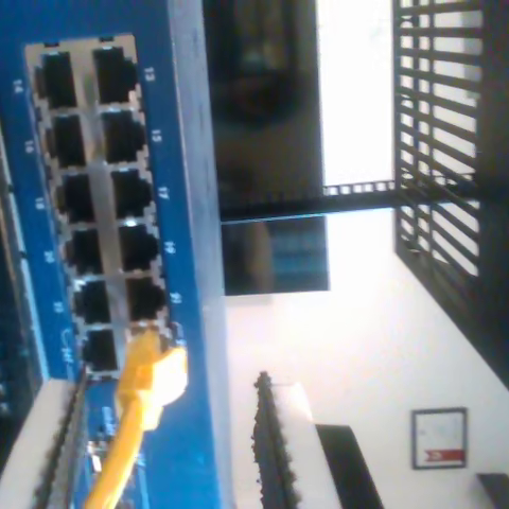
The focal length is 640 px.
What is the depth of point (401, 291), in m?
2.980
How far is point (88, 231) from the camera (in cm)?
16.7
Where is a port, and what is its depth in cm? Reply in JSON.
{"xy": [117, 71], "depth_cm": 15.3}
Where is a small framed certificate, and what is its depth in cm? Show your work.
Location: (439, 429)
Edges: (439, 409), (439, 468)
Size in pixels = 468 - 409 = 59 px
Real size: about 34.7 cm
Distance from the camera = focal length * real size / size in pixels = 640 * 34.7 / 59 = 376.4 cm
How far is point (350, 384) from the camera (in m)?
3.223
